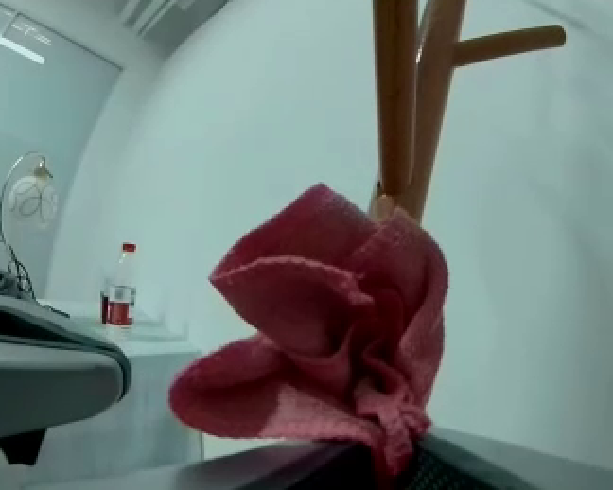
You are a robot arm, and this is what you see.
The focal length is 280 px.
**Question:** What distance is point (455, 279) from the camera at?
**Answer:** 0.307 meters

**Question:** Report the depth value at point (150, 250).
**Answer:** 0.961 meters

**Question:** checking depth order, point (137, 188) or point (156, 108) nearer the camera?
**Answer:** Point (137, 188)

